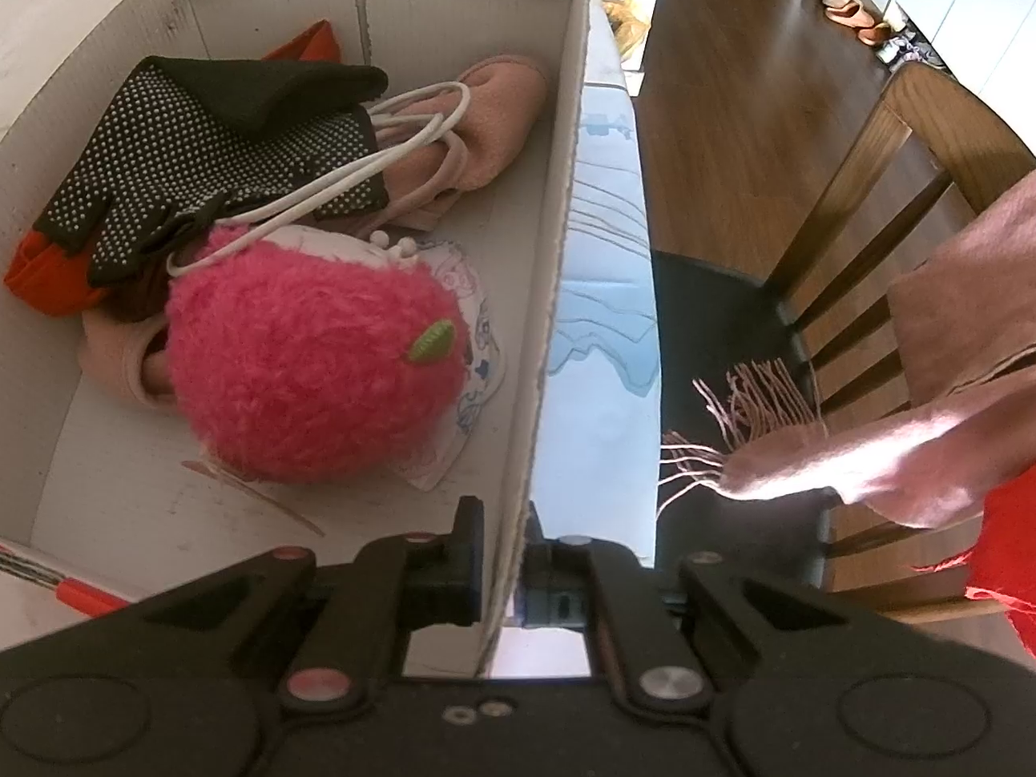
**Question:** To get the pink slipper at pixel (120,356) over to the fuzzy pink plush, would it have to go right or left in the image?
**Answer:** right

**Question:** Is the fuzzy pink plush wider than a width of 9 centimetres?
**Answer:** no

